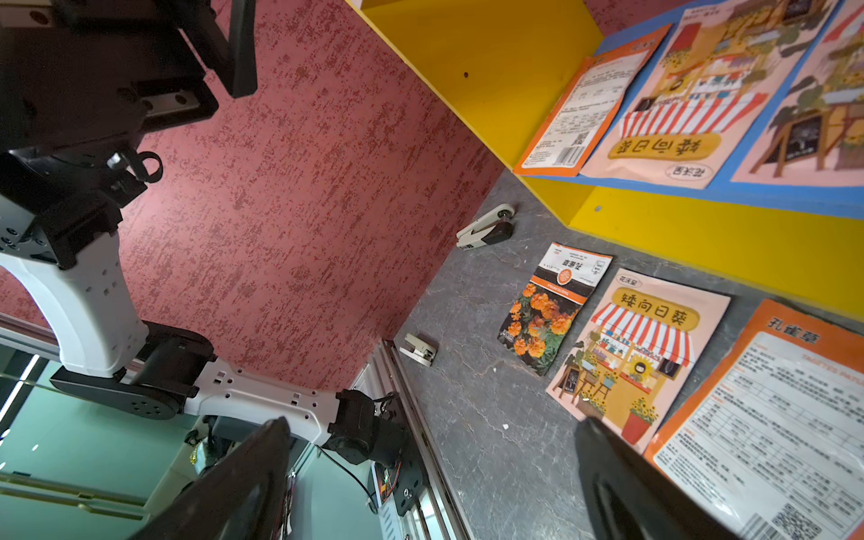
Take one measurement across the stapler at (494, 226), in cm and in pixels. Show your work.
Real size ≈ 13.3 cm
Opposite edges: (460, 248), (514, 215)
Apparent size = √((514 − 460)² + (248 − 215)²) = 63 px
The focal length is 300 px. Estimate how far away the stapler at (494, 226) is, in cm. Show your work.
Distance from the camera = focal length × real size ÷ apparent size = 300 × 13.3 ÷ 63 = 63.3 cm
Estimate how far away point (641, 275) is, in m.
0.358
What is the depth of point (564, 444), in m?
0.339
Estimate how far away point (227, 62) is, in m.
0.191
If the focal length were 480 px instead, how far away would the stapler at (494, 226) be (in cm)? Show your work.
Distance from the camera = focal length × real size ÷ apparent size = 480 × 13.3 ÷ 63 = 101.3 cm
